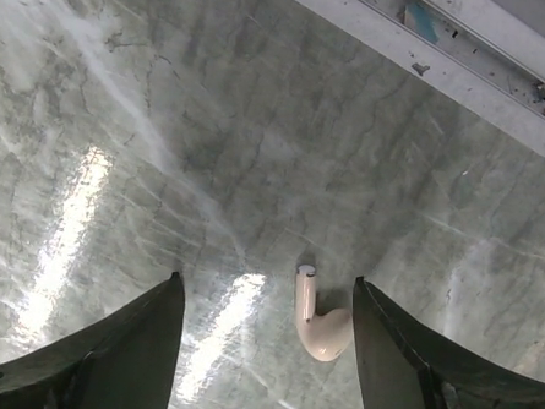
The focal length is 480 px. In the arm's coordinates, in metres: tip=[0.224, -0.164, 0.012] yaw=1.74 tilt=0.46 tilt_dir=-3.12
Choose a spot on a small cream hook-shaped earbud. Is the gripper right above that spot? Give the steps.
Small cream hook-shaped earbud: at (325, 333)
Spot straight below the gripper: (265, 283)
Gap right in the image ~ 0.019 m
Gap up in the image ~ -0.018 m
Image right, in the arm's axes = (cos(yaw), sin(yaw)) = (cos(1.74), sin(1.74)) = (-0.168, 0.986)
Image up, in the arm's axes = (-sin(yaw), cos(yaw)) = (-0.986, -0.168)
Move = gap right * image right + gap up * image up = 0.019 * (-0.168, 0.986) + (-0.018) * (-0.986, -0.168) = (0.015, 0.022) m
Goal = tip + move = (0.224, -0.164) + (0.015, 0.022) = (0.239, -0.142) m
Distance to move = sqrt(0.015**2 + 0.022**2) = 0.027 m
Lined up (within 0.02 m)? 0.027 >= 0.02, so no
